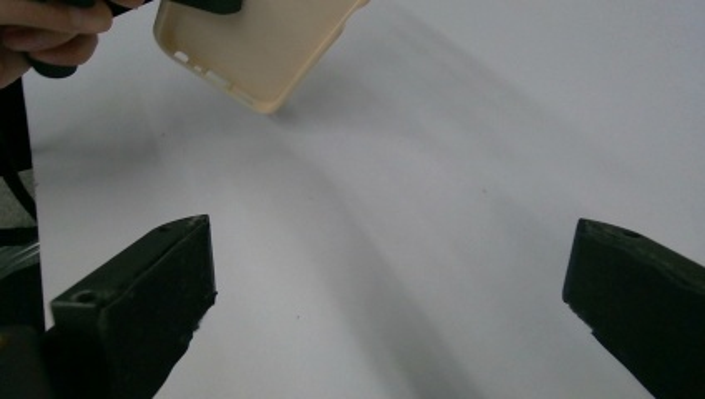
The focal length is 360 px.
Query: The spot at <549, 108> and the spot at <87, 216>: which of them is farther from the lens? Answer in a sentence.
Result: Of the spot at <549, 108> and the spot at <87, 216>, the more remote from the camera is the spot at <87, 216>.
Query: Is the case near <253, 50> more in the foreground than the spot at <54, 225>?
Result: yes
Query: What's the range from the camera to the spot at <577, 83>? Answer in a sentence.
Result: The camera is separated from the spot at <577, 83> by 9.3in.
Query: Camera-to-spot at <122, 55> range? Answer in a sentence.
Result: Relative to the camera, the spot at <122, 55> sits at a depth of 14.9in.
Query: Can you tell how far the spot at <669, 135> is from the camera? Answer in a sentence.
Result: In this image, the depth of the spot at <669, 135> is roughly 8.0in.
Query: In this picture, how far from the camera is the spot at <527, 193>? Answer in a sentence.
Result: The distance from the camera to the spot at <527, 193> is 8.0in.
